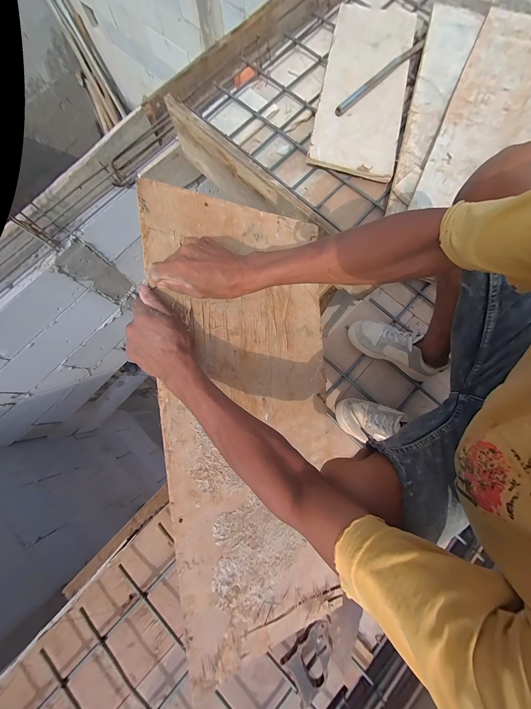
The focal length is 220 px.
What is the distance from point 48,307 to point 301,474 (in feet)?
3.86

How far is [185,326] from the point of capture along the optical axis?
342 mm

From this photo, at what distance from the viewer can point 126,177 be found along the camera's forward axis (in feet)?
2.74

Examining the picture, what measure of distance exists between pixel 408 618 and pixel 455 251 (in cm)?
30.7

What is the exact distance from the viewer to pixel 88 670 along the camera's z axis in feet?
1.71

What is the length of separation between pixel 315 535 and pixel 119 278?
1.26m

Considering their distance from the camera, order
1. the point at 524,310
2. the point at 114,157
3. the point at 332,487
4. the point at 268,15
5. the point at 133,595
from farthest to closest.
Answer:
1. the point at 268,15
2. the point at 114,157
3. the point at 133,595
4. the point at 524,310
5. the point at 332,487

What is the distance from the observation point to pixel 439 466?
0.31m

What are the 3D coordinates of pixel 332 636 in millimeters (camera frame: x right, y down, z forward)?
(154, 646, 512)

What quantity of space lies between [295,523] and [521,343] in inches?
18.34

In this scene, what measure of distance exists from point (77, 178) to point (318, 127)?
859 mm

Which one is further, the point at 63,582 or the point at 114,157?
the point at 63,582

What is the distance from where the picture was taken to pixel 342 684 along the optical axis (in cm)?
51.3

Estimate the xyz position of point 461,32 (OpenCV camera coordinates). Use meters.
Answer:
(0.764, -1.253, 0.872)

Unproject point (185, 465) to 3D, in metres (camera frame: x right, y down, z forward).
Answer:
(-0.135, 0.186, 0.375)

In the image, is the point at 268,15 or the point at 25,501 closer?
the point at 268,15

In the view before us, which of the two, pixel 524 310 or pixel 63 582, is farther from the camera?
pixel 63 582

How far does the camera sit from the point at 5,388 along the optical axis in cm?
100.4

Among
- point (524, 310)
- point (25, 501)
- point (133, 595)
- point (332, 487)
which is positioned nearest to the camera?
point (332, 487)

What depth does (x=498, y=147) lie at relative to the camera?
2.351 ft

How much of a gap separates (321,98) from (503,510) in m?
1.23

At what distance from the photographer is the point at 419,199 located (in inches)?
26.41

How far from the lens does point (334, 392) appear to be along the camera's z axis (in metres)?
0.67
